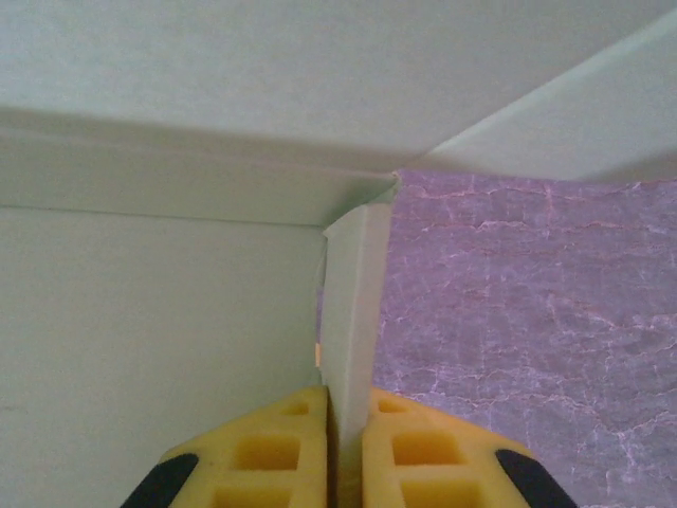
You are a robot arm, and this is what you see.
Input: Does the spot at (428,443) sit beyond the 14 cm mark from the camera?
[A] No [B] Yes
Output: [A]
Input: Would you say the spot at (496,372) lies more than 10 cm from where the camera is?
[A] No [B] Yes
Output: [B]
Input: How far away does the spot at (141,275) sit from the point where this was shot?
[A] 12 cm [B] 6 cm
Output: [A]
